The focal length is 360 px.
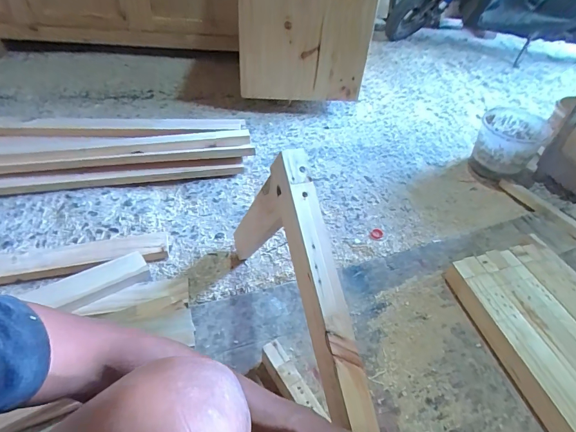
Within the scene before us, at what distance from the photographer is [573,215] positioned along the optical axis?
3.455 ft

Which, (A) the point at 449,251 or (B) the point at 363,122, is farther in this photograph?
(B) the point at 363,122

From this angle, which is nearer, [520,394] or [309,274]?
[309,274]

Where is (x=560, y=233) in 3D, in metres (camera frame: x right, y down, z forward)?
(0.755, 0.047, 1.009)

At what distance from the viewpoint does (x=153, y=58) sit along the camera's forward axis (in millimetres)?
1734

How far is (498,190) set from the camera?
1.198m

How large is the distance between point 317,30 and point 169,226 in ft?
2.669

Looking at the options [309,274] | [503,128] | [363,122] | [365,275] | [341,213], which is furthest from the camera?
[363,122]

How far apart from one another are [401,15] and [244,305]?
179.7 cm

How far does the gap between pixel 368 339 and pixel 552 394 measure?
337 mm

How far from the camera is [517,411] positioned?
0.694m

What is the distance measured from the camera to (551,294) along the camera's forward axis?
81.2cm

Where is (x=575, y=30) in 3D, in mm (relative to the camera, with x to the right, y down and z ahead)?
(1479, -954, 1879)

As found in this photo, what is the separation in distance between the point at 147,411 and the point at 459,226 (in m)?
1.017

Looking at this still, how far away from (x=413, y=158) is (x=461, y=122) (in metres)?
0.349

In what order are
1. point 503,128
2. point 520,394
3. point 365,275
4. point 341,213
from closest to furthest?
point 520,394, point 365,275, point 341,213, point 503,128

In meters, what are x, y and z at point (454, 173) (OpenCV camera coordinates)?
(0.586, -0.151, 1.282)

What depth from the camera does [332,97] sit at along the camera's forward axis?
1456 millimetres

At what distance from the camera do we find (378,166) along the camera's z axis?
1.275 meters

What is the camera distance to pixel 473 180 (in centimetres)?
124.9

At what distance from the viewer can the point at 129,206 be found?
107.0 centimetres

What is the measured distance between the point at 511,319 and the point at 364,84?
1254mm

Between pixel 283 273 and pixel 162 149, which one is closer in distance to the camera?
pixel 283 273
